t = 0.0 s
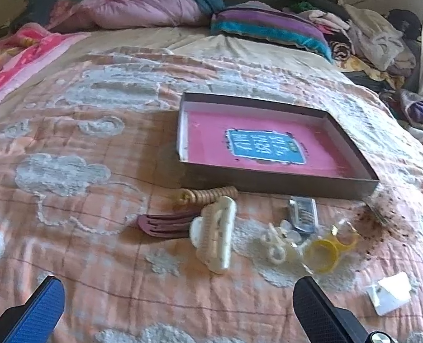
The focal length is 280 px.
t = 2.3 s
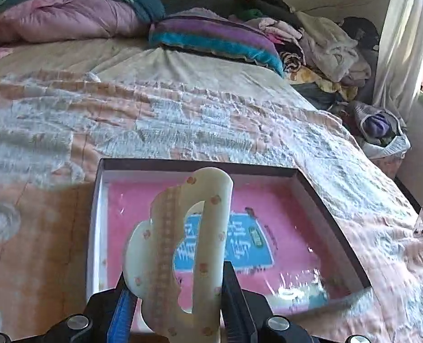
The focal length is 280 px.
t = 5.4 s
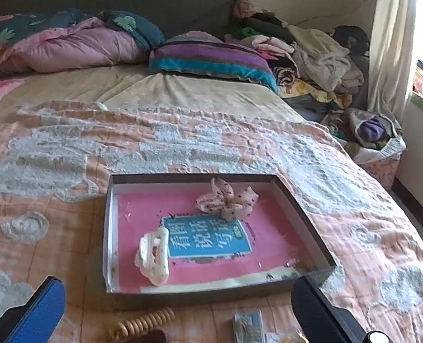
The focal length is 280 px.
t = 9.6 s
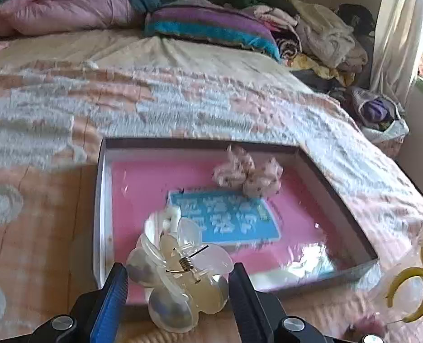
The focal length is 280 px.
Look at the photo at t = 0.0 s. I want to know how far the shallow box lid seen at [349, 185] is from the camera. Somewhere near 36.4 cm.
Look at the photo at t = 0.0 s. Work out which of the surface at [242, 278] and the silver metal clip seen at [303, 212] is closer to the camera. The surface at [242, 278] is closest.
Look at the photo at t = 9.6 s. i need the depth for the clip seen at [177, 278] Roughly 12.0 cm.
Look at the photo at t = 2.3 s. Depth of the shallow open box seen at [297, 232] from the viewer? Approximately 36.6 cm.
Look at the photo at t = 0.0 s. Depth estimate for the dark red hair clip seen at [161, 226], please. The depth is 29.3 cm.
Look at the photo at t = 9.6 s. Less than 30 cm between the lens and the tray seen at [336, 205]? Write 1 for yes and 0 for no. 0
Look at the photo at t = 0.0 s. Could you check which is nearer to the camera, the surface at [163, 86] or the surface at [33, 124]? The surface at [33, 124] is closest.
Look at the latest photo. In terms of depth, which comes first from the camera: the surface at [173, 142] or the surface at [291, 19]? The surface at [173, 142] is closest.
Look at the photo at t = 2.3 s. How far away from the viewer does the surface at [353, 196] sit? About 49.3 cm from the camera.
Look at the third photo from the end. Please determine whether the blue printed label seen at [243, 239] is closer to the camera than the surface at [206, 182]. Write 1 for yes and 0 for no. 0
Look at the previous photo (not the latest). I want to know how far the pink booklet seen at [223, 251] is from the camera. I'd say 38.0 cm.
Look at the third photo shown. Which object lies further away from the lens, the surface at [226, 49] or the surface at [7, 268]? I'd go with the surface at [226, 49].
